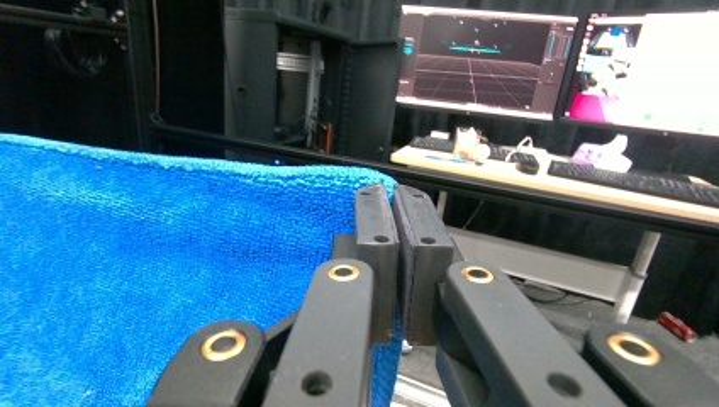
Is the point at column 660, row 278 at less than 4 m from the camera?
yes
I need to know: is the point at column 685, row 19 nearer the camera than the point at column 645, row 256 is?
yes
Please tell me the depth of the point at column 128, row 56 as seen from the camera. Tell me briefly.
1.2 m or so.
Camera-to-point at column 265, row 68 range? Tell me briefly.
1.4 m from the camera.
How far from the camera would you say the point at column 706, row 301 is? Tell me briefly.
It's roughly 1.6 m from the lens.
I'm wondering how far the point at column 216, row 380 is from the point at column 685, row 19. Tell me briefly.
That's roughly 1.5 m.
